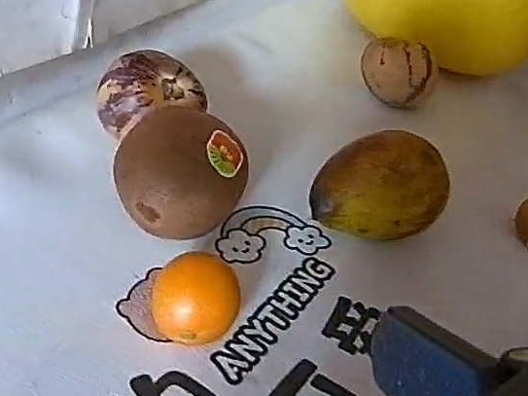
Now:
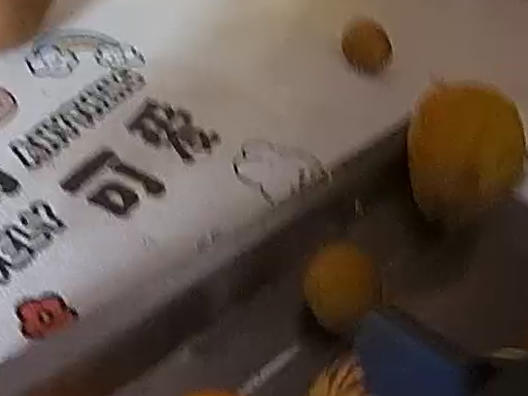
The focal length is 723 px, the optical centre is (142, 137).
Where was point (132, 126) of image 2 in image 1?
[328, 330]
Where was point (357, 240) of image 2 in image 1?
out of view
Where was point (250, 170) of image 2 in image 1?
hidden
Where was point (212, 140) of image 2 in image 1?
hidden
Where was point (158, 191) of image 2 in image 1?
out of view
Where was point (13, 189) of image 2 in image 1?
out of view
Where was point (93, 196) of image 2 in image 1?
out of view
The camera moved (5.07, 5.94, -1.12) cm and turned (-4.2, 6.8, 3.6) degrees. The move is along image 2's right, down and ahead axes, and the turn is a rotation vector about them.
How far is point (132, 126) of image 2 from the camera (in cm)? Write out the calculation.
Same point in image 1: (328, 330)
Lens distortion: too large to triangulate
Depth by eye ≈ 30.9 cm
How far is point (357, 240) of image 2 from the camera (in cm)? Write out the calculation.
Same point in image 1: out of view, so can't triangulate
Depth by eye ≈ 27.6 cm
